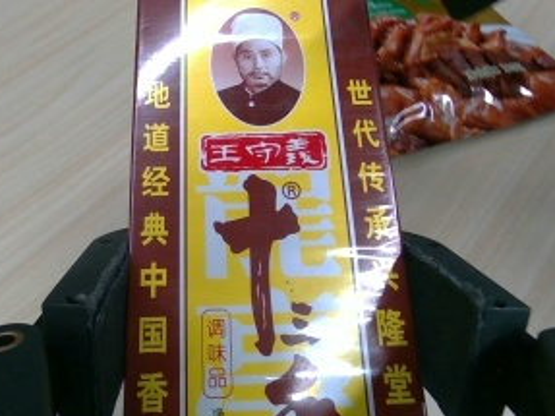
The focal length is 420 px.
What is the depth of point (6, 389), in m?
0.049
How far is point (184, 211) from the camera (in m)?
0.079
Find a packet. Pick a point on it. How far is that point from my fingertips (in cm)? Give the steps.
Where the fingertips would meet: at (262, 260), depth ≈ 11.4 cm
Packet: at (273, 372), depth ≈ 7.2 cm
Forward = object depth − fingertip depth = 7.2 − 11.4 = -4.2 cm
Right of the fingertips ≈ -0.1 cm
Down from the fingertips ≈ 1.7 cm
Straight-line distance = √(forward² + right² + down²) = √((-4.2)² + (-0.1)² + 1.7²) = 4.5 cm
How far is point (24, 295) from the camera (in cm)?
19.0
